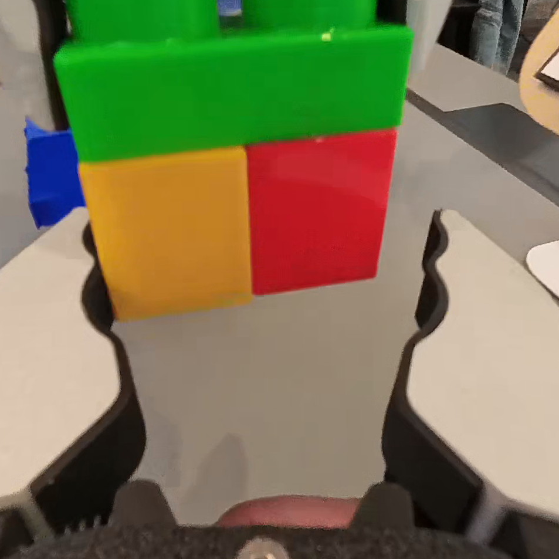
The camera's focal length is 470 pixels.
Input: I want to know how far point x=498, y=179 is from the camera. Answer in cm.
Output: 46.6 centimeters
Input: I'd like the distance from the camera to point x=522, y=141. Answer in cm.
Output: 52.5 centimeters
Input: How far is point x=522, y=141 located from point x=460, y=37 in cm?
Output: 91.5 centimeters
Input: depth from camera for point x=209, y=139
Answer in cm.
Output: 8.3 centimeters
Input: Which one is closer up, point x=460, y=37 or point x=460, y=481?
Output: Point x=460, y=481
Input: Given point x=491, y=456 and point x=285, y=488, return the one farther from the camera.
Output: Point x=285, y=488
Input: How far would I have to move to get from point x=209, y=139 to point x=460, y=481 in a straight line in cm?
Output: 6.6 centimeters
